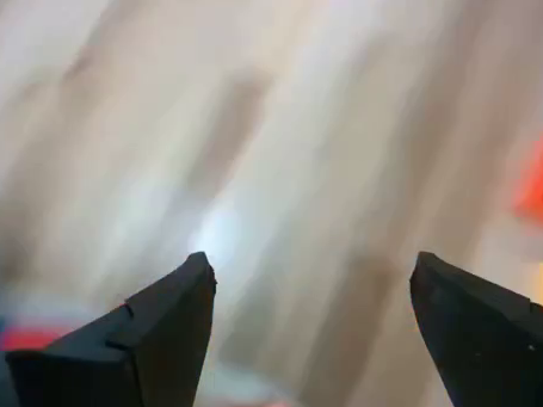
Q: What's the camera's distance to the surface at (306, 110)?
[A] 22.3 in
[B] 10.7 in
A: [B]
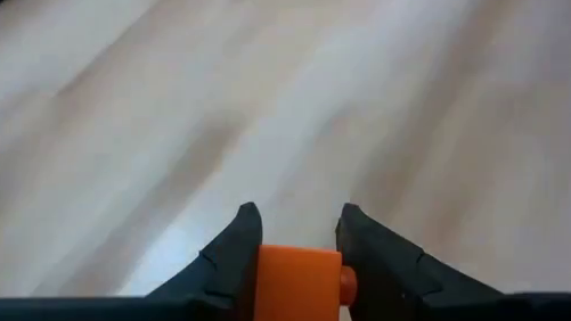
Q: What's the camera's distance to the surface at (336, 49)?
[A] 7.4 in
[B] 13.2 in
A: [B]
